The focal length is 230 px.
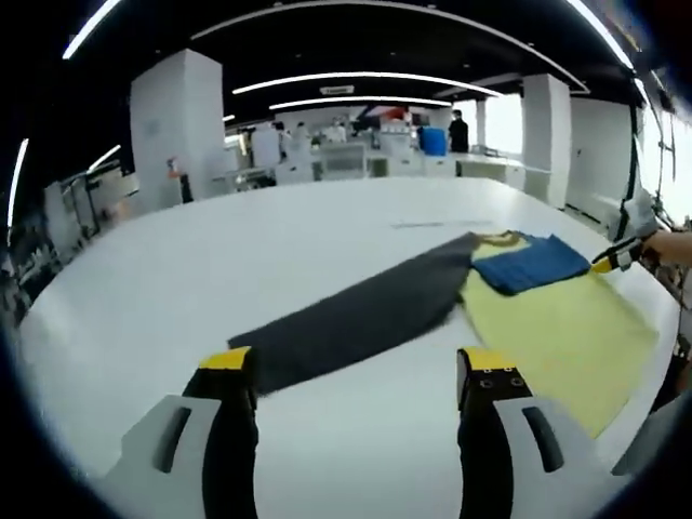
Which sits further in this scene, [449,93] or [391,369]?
[449,93]

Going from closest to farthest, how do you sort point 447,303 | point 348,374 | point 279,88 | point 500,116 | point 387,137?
point 348,374
point 447,303
point 387,137
point 500,116
point 279,88

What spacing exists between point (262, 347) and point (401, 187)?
2.505ft

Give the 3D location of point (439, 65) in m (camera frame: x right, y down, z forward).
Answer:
(1.753, -3.963, 3.373)

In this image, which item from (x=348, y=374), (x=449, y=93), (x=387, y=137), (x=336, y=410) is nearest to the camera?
(x=336, y=410)

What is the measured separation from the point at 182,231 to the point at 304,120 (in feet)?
21.60

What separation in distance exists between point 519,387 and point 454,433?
0.393 ft

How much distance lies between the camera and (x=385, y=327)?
24.6 cm

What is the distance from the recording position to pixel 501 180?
253.1cm

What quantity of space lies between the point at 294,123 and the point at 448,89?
14.993 feet

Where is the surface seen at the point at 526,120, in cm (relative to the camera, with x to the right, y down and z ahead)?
(347.6, -272.3, 312.1)

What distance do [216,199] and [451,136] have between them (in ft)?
14.70

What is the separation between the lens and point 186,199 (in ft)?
6.43

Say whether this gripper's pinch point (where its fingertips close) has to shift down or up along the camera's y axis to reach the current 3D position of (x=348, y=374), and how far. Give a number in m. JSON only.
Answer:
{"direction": "down", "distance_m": 0.064}

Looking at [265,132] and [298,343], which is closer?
[298,343]

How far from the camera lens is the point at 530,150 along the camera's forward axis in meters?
3.27

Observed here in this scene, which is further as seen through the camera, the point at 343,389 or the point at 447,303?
the point at 447,303

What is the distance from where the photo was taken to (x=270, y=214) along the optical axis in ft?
2.07

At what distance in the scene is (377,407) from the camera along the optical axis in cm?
16.3

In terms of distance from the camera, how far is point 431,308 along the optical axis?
262mm

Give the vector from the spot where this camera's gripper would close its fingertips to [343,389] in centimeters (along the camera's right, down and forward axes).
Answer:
(-0.9, 7.2, 5.7)

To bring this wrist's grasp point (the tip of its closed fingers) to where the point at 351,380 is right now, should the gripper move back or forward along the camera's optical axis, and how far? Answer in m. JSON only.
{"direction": "forward", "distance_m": 0.065}

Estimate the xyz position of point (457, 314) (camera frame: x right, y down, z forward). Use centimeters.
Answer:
(12.5, 7.5, 25.6)

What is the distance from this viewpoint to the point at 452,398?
6.34 inches

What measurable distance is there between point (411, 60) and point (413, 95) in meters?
2.54

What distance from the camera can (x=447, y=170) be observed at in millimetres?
2351

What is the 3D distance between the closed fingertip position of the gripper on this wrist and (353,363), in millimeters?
101
